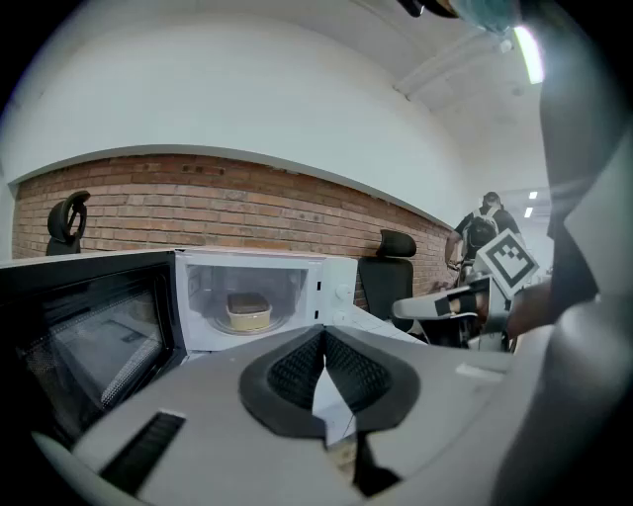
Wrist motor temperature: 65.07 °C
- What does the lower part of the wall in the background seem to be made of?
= It seems to be made of reddish-brown bricks.
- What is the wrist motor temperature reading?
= 65.07 °C
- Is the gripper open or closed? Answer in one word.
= Open
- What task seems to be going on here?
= Using a microwave to heat food
- In the actual world, the surface at 429,154 is how far from the low tub at pixel 247,312 in centimeters?
= 191.5
